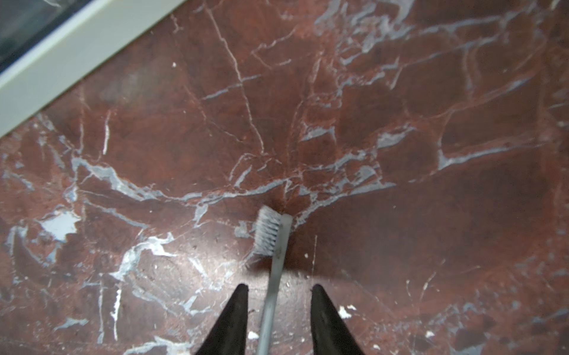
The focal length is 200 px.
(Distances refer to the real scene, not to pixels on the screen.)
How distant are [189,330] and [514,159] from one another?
0.189 metres

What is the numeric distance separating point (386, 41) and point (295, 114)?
0.050m

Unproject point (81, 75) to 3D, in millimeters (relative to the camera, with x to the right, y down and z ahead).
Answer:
(-92, -45, 93)

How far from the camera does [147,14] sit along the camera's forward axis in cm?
8.5

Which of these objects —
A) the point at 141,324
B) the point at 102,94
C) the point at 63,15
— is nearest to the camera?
the point at 63,15

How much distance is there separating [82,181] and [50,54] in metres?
0.054

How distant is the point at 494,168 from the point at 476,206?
0.062 feet

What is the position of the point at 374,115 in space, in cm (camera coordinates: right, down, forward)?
(4.6, -2.8, 9.4)

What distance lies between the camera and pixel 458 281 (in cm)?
10.6

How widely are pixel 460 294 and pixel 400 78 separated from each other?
0.364 feet

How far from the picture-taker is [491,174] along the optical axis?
9.7 centimetres

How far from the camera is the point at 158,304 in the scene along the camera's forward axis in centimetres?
11.3

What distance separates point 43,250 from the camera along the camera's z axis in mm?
110

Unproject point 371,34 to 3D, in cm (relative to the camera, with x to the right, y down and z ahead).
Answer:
(4.2, -6.0, 8.9)

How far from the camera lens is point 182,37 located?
91 mm

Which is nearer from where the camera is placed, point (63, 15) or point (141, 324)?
point (63, 15)

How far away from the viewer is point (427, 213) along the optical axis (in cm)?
10.1

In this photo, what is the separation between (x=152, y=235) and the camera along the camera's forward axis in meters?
0.107

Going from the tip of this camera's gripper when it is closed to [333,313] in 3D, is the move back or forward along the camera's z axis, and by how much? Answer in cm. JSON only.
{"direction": "back", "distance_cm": 2.1}

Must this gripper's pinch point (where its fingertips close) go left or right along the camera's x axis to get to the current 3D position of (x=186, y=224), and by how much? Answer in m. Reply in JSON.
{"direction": "left", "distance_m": 0.048}

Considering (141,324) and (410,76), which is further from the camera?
(141,324)

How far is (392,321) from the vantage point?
0.111 meters

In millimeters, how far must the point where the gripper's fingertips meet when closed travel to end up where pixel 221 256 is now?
35

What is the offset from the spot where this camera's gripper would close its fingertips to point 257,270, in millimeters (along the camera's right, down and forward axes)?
(-11, -4, 13)

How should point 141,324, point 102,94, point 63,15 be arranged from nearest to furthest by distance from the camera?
point 63,15 → point 102,94 → point 141,324
